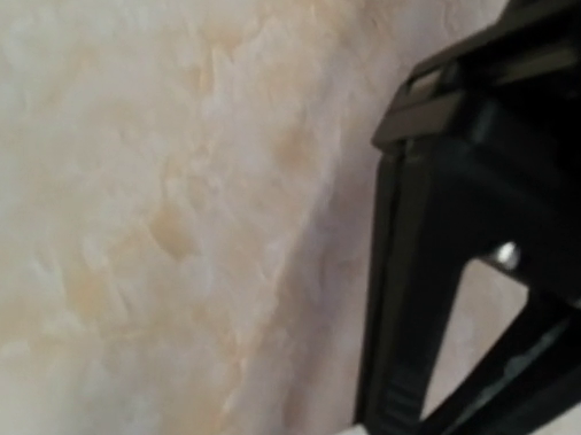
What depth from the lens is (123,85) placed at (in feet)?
0.633

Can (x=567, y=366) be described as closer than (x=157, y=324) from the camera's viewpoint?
Yes

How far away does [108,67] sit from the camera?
0.190 m

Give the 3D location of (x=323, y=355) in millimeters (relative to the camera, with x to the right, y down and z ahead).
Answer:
(13, 54, 226)

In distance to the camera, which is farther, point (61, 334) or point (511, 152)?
point (61, 334)

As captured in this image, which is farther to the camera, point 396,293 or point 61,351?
point 61,351

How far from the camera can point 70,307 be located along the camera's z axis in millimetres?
164

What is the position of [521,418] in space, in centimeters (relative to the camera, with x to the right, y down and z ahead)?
(4.8, 4.2, 11.3)

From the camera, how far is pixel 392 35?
0.315 meters

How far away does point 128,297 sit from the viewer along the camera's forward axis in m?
0.177

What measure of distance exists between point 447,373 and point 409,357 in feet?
0.610

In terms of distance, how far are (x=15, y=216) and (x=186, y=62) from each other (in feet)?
0.290

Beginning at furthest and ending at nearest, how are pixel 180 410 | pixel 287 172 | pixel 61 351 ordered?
1. pixel 287 172
2. pixel 180 410
3. pixel 61 351

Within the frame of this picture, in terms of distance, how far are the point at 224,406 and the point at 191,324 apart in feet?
0.099

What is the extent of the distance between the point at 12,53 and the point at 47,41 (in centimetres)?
1.3

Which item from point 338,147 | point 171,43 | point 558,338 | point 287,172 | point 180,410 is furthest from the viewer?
point 338,147

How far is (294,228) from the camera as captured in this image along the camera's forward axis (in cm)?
23.1

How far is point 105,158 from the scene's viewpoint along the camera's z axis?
0.182 m

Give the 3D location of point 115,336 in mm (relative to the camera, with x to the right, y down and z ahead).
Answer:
(-53, 36, 172)

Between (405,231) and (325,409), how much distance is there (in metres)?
0.136

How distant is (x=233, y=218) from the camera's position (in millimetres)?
212

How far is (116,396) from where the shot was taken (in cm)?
16.7

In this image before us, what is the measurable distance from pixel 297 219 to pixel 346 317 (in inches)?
1.78
